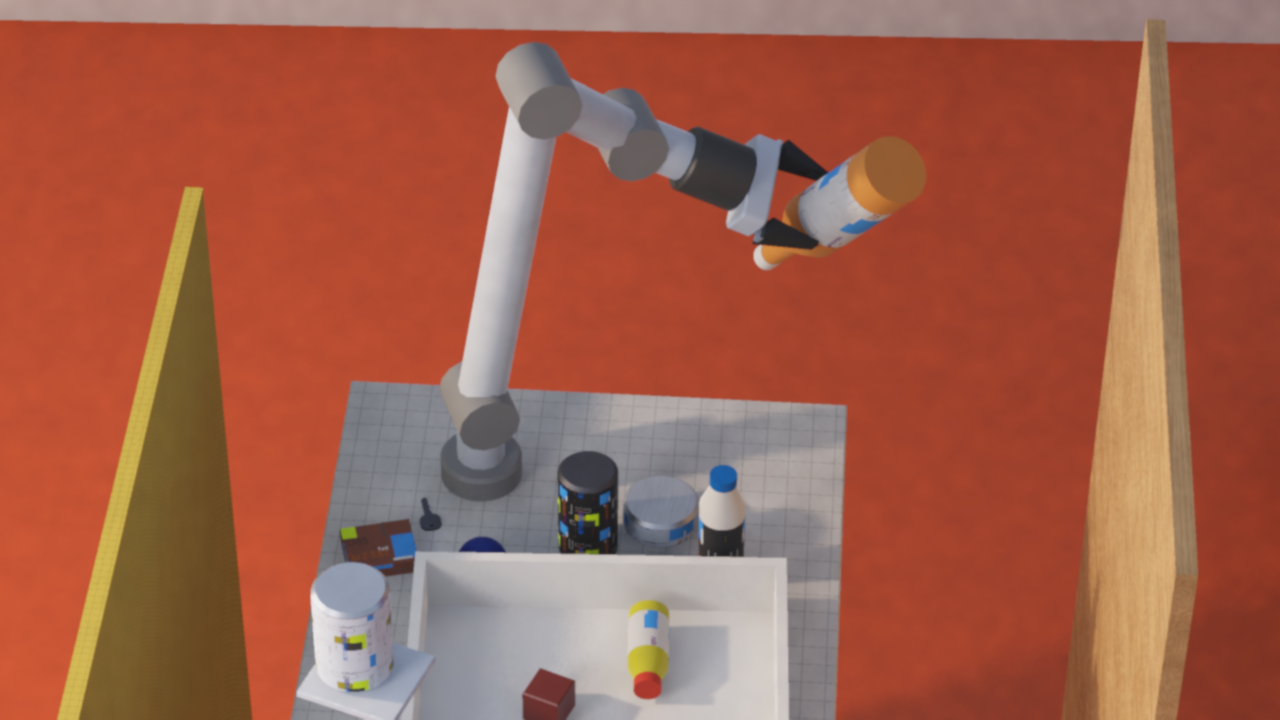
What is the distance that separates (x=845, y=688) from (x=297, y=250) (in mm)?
1250

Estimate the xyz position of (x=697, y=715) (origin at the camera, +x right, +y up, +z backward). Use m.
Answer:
(0.061, -0.376, -4.017)

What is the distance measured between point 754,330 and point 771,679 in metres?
1.87

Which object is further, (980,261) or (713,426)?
(980,261)

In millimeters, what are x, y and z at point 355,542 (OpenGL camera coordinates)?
(-313, -201, -4179)

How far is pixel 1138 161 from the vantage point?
4.00 metres

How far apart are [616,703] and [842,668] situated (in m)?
1.37

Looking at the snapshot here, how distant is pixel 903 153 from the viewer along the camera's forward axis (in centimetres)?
408.2

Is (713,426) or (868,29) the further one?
(868,29)

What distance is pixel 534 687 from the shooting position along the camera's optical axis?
398.8cm

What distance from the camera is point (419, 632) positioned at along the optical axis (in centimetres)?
400.4

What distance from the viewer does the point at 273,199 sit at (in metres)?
6.11

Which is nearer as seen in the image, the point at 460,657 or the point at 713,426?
the point at 460,657

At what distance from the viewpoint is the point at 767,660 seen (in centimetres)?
407.6

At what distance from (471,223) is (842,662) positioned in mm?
1102

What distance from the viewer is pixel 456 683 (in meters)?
4.05

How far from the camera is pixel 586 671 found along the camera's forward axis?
13.328 ft
